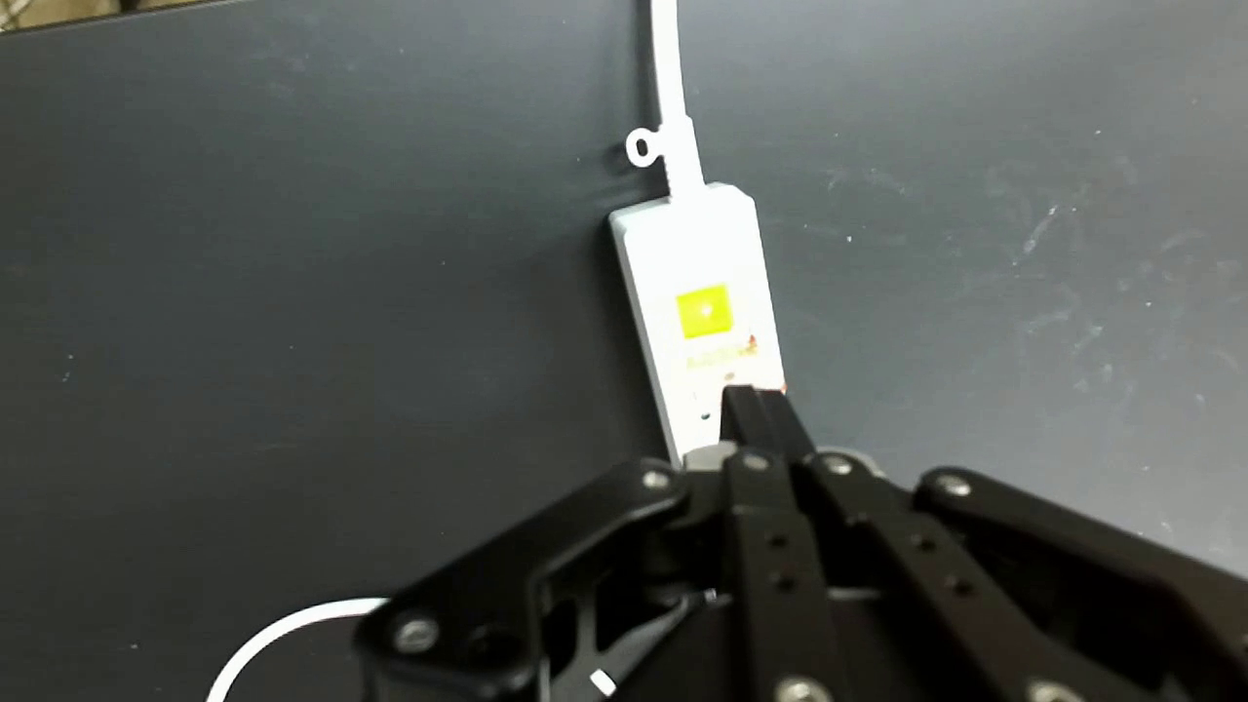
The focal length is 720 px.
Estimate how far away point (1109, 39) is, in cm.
30.3
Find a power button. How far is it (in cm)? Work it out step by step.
Location: (705, 310)
Edges: (680, 317), (730, 306)
Size in the image = sqrt((730 - 680)**2 + (317 - 306)**2) = 51 px
Physical size ~ 2.0 cm
Depth = focal length * physical size / size in the image = 720 * 2.0 / 51 = 28.2 cm
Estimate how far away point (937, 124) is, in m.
0.302
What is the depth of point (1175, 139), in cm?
32.5
